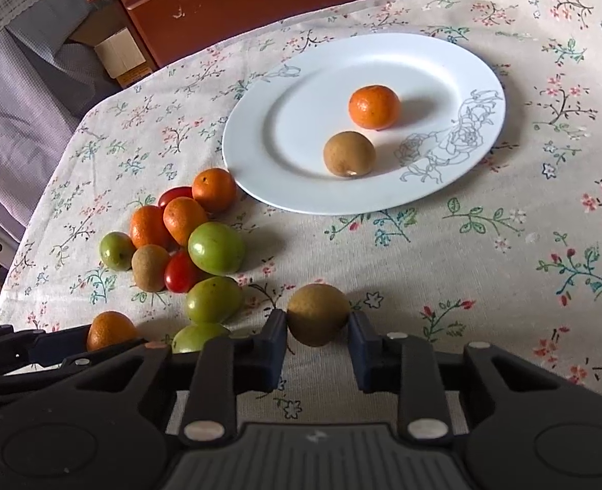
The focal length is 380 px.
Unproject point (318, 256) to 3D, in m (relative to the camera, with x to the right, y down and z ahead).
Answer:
(0.010, 0.006, 0.207)

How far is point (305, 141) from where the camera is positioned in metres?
0.260

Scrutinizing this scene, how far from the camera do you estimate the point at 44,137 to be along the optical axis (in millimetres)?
532

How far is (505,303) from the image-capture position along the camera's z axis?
6.15 inches

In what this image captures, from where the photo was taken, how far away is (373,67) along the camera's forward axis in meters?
0.288

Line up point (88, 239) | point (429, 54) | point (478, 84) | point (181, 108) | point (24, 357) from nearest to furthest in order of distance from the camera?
point (24, 357) < point (478, 84) < point (429, 54) < point (88, 239) < point (181, 108)

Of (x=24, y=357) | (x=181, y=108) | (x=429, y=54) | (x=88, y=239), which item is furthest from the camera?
(x=181, y=108)

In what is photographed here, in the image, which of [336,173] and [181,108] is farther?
[181,108]

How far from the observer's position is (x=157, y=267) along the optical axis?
0.219 meters

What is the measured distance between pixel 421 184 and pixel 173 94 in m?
0.316

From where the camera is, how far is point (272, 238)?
8.82 inches

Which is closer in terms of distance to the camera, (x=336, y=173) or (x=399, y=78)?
(x=336, y=173)

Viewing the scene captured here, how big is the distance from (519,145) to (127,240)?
26.3 centimetres

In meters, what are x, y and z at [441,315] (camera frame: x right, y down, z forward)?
(0.064, 0.033, 0.165)

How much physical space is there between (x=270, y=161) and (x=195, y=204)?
0.195 feet

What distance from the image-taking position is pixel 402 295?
0.178 m

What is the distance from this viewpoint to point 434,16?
12.52 inches

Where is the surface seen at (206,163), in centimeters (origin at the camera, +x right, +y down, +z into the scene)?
(-7.4, -6.3, 28.6)

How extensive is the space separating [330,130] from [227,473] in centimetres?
24.2

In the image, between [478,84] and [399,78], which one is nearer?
[478,84]

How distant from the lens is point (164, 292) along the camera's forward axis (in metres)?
0.227

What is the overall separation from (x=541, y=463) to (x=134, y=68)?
26.90 inches

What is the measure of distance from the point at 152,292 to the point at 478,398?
0.664ft
